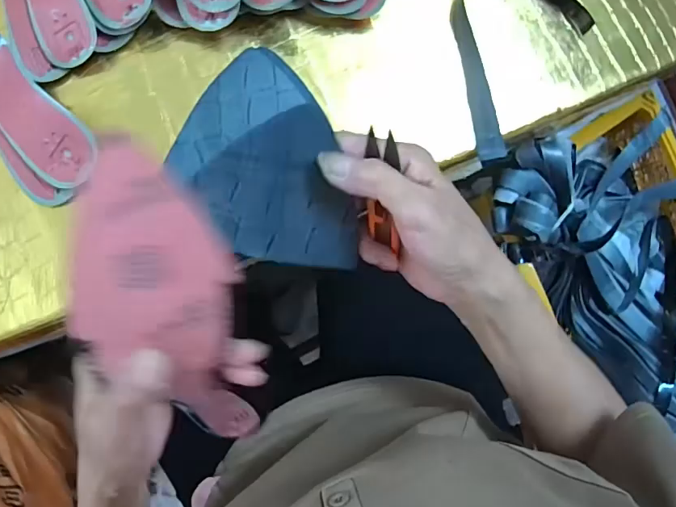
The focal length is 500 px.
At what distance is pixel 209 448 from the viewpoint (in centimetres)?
45.8

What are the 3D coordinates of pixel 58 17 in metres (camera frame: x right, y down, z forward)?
(-0.219, -0.197, 0.328)

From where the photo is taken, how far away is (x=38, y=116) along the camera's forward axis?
330 mm

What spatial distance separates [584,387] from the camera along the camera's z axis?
1.015ft

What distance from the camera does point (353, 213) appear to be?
304 millimetres

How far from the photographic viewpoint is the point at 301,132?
26.3 centimetres

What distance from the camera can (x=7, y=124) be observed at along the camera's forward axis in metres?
0.328

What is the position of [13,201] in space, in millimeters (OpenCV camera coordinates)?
(-265, -43, 346)

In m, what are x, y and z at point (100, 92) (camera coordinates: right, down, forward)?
(-0.190, -0.134, 0.359)

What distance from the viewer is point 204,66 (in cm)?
36.4

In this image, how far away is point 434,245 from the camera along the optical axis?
0.870ft

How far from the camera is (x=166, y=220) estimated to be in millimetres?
205
